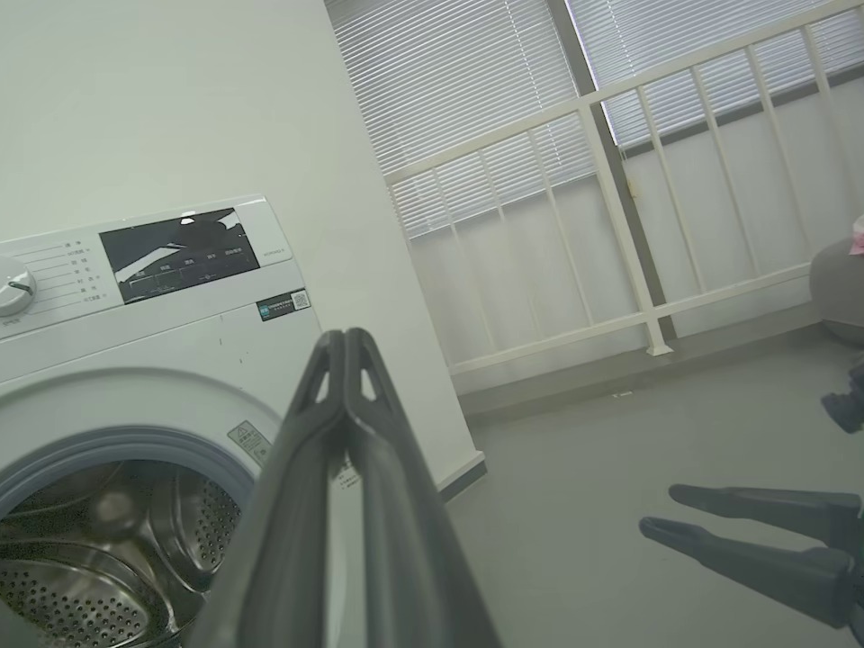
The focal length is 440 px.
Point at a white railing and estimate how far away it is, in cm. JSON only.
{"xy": [798, 23], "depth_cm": 136.0}
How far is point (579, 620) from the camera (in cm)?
77.0
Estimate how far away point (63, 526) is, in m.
0.705
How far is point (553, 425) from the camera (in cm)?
156.0
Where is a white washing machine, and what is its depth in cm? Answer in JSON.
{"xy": [14, 363], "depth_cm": 40.2}
